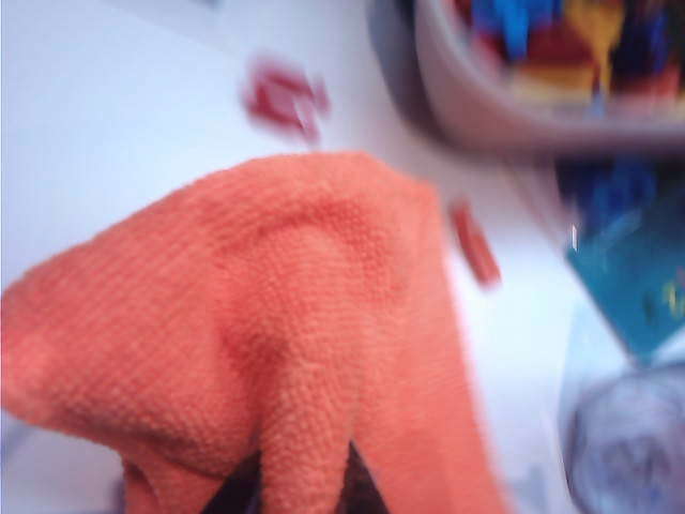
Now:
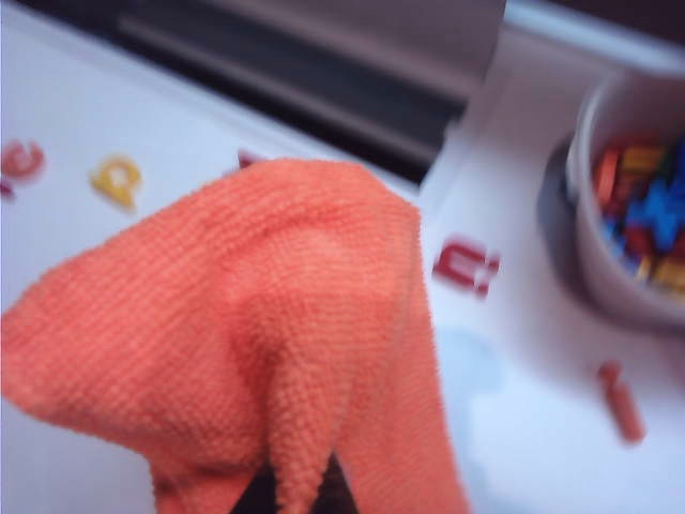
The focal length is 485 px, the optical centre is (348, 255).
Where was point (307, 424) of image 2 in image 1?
moved
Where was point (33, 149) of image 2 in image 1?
out of view
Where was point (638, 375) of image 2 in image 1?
[491, 213]
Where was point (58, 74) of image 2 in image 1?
out of view
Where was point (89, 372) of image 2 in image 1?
moved
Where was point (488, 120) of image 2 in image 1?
out of view
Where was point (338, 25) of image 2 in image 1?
out of view
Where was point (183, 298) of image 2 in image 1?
moved
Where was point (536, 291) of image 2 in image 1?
[377, 129]
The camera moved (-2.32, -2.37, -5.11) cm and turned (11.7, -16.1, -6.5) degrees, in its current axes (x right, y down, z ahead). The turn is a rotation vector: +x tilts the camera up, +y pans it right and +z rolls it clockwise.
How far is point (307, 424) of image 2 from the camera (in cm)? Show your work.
Same point in image 1: it moved, so can't triangulate
Depth ≈ 8.4 cm
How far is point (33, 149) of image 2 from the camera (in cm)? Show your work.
Same point in image 1: out of view, so can't triangulate
Depth ≈ 28.9 cm
